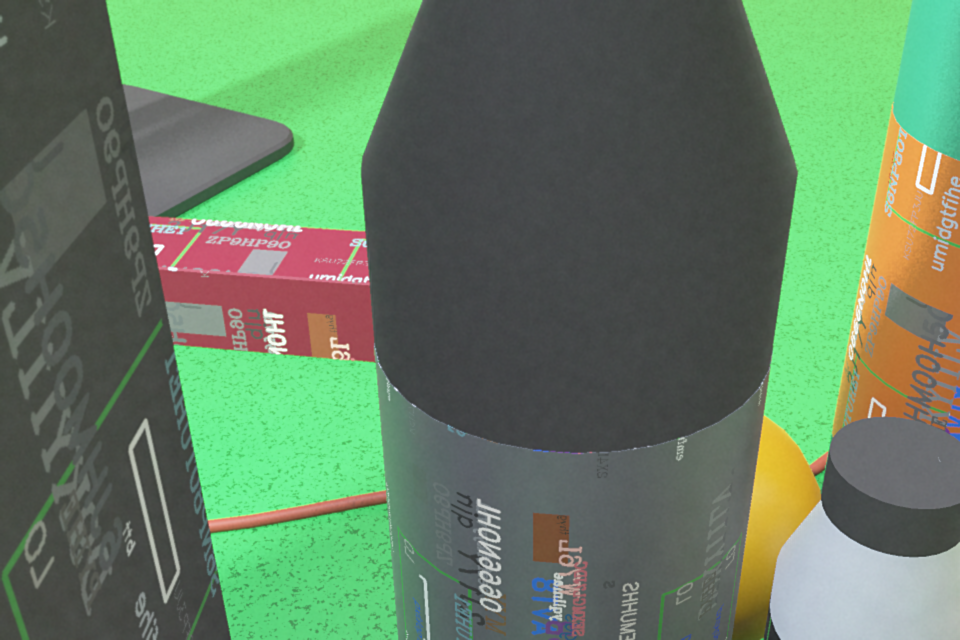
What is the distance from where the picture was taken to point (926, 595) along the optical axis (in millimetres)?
235

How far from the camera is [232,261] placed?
0.472 m

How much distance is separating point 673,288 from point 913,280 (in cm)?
15.7

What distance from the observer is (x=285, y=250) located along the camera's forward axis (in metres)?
0.479

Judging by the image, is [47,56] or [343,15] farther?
[343,15]

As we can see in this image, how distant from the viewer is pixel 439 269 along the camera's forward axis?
179mm

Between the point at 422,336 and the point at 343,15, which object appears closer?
the point at 422,336

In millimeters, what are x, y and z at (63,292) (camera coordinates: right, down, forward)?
(-46, -3, 126)

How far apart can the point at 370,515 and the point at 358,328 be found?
0.096m

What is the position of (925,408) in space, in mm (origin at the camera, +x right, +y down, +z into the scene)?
(124, 25, 316)

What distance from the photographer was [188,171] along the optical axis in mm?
616

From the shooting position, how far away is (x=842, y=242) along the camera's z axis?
0.556 m

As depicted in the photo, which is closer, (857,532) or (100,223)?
(100,223)

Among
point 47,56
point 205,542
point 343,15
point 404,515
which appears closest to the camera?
point 47,56

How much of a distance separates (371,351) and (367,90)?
31.5 centimetres

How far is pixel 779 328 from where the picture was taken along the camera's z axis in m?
0.492

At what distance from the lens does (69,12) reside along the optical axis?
0.125 meters

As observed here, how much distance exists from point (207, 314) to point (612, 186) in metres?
0.338

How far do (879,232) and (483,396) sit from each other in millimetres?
174

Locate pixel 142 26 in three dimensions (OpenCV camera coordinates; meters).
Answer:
(-0.255, -0.222, 0.861)

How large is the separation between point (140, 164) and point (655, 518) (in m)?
0.493

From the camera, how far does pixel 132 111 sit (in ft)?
2.265

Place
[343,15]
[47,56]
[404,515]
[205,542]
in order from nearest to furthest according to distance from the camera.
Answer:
1. [47,56]
2. [205,542]
3. [404,515]
4. [343,15]
